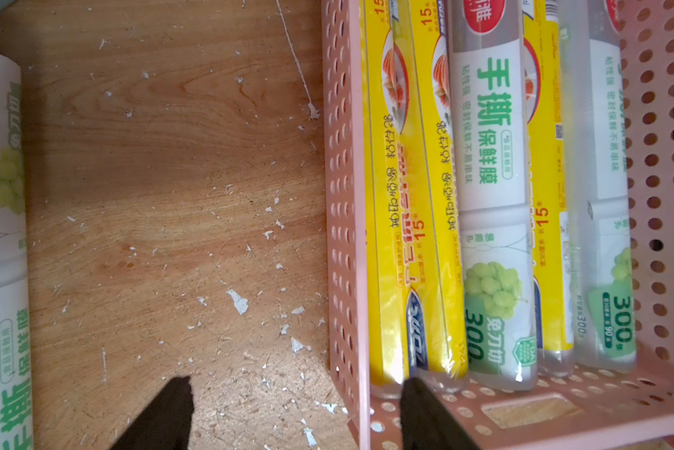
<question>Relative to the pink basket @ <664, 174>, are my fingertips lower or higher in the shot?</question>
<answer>Lower</answer>
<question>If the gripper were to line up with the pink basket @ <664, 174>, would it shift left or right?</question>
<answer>Right</answer>
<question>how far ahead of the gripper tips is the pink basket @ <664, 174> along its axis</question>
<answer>6.3 in</answer>
